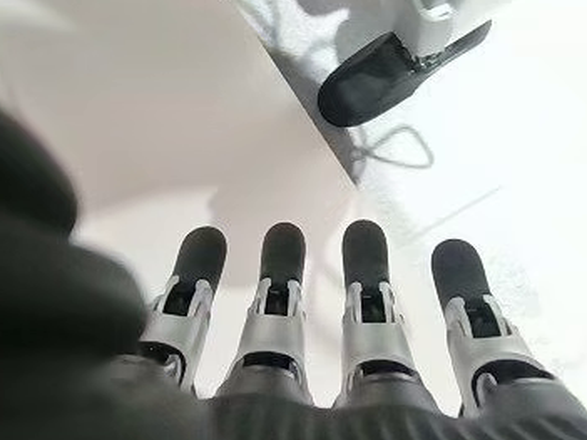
Depth estimate for the surface at (293, 82), please. [millimeters]
Along the camera's viewing axis, the surface at (293, 82) is 548 millimetres out.
Check whether the distance from the camera to the surface at (457, 77) is below 200 millimetres. Return a boolean.
False
Estimate how far from the lens the surface at (420, 208) is. [millimeters]
Measured from the camera, the surface at (420, 208) is 548 millimetres away.
How far is the surface at (530, 20) from where the picture was taken? [millimeters]
The z-distance from the camera to the surface at (530, 20) is 488 millimetres.
How far away does the surface at (552, 99) sit from the point where this was shot? [millimeters]
The distance from the camera to the surface at (552, 99) comes out to 496 millimetres.
Give me the depth of the surface at (541, 141). [millimeters]
The range from the camera to the surface at (541, 141) is 506 millimetres.
Give me the range from the camera to the surface at (576, 275). [millimeters]
The range from the camera to the surface at (576, 275) is 520 millimetres.
